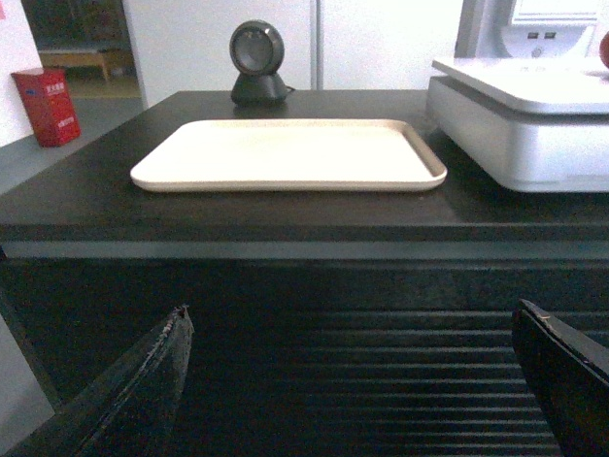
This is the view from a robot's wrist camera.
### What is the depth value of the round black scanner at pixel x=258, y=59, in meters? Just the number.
0.669

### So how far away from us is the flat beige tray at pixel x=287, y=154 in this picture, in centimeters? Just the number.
46.3

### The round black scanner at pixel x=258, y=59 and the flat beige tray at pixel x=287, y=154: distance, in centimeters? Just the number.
29.2

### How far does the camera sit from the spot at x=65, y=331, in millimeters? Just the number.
364

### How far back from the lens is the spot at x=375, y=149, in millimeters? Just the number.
466

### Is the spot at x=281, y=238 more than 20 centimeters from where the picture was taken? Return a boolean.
True

